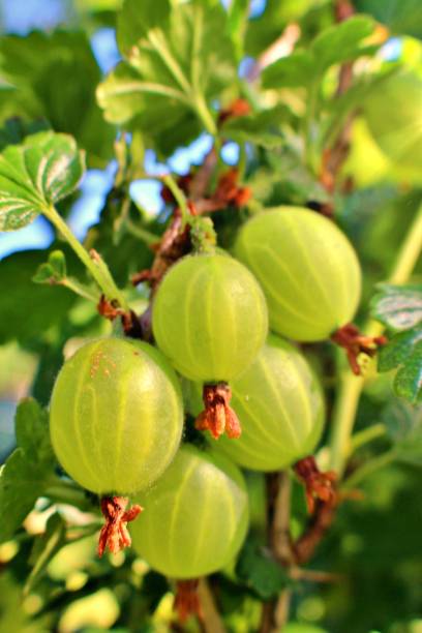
The actual length of the gooseberry cluster is close to 58 millimeters.
Between the gooseberry @ (116, 415) and the twig @ (278, 546), the one that comes first in depth is the gooseberry.
The twig @ (278, 546) has a width of 4 millimeters.
The estimated width of the gooseberry @ (116, 415) is 18 millimeters.
When the green leaf @ (322, 54) and the ripening gooseberry @ (210, 328) are compared by camera distance, the farther is the green leaf.
Relative to the camera, the gooseberry cluster sits at a depth of 152 millimeters.
The width of the ripening gooseberry @ (210, 328) is 16 millimeters.
